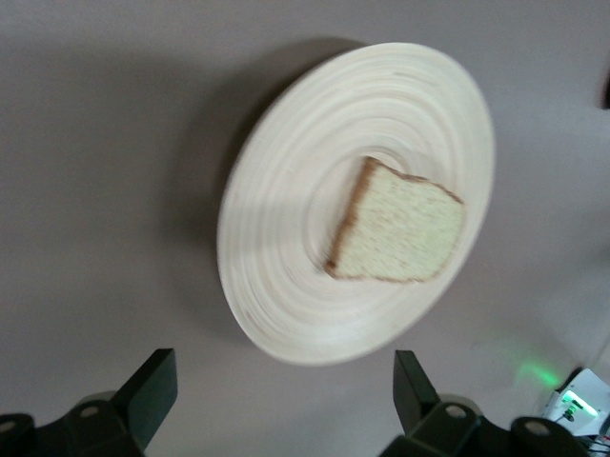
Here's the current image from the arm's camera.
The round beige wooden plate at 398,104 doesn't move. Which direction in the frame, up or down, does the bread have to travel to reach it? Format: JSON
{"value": "up"}

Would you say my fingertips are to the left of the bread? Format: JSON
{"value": true}

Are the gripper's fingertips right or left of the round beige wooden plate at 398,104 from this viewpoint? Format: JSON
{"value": "left"}

